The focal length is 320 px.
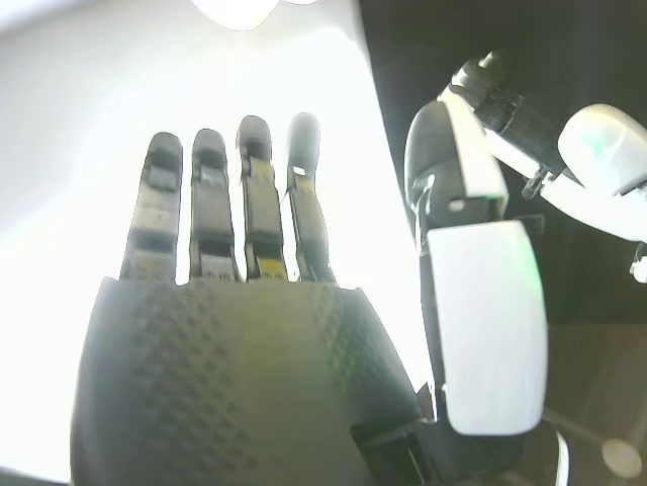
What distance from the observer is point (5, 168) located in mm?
234

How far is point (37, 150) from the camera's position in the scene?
9.53 inches

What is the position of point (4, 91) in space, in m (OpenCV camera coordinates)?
(-0.234, -0.117, 0.219)

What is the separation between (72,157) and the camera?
0.840 ft

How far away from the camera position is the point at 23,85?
22.4 cm

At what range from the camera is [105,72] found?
0.815ft

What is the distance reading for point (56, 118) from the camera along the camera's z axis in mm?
242

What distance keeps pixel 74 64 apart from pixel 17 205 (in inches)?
4.72

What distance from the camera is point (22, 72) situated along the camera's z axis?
22.2 cm

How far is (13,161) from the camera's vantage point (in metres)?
0.23

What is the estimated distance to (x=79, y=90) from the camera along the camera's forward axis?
0.24 meters

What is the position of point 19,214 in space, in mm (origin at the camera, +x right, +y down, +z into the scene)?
(-248, -31, 248)

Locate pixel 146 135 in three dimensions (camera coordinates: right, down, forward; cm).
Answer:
(-16.0, -10.4, 27.8)
